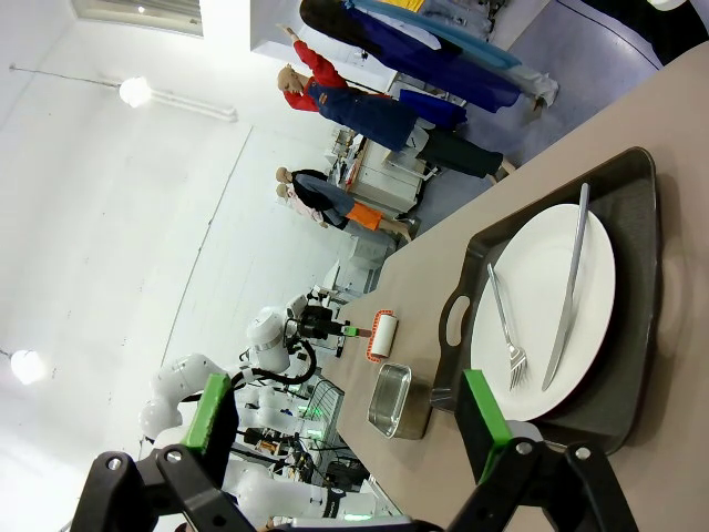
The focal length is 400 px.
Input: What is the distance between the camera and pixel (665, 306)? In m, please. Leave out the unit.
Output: 0.27
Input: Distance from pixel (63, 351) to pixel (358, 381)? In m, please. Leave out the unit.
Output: 4.76
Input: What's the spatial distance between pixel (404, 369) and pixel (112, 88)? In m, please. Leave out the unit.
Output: 5.74
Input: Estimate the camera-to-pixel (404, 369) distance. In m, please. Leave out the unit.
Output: 0.69
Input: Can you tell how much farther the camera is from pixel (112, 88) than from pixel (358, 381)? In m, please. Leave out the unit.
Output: 3.26
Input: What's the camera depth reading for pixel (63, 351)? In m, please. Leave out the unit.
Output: 4.11
